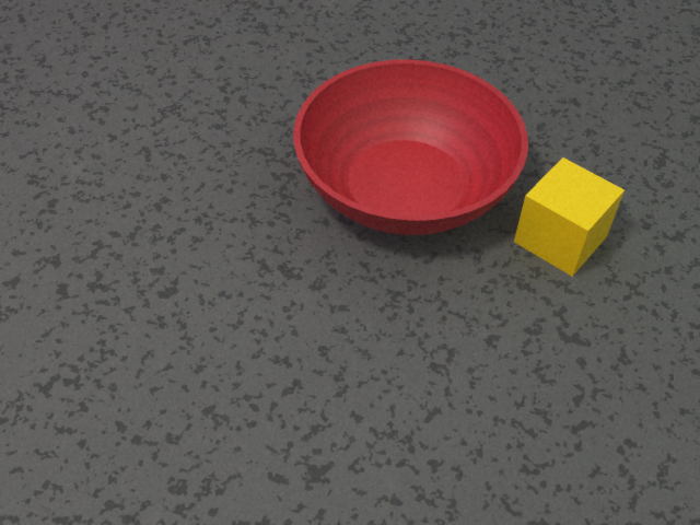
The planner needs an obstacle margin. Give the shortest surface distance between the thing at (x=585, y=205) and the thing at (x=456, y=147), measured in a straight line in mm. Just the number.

7

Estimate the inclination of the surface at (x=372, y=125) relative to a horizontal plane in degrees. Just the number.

42

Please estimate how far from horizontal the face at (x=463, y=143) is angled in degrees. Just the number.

40

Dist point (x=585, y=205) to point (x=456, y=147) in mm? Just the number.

81

